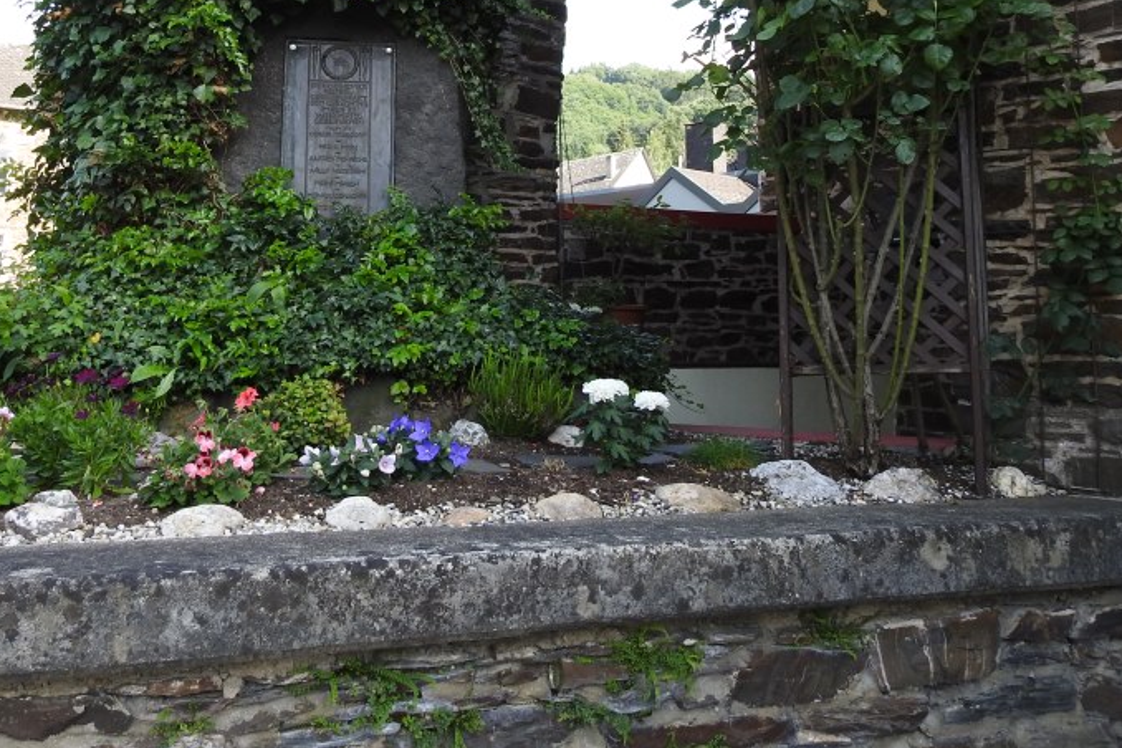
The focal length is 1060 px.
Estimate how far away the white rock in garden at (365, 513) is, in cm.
297.5
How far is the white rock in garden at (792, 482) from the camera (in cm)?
343.0
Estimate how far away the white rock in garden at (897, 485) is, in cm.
346.1
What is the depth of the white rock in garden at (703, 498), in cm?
328.1
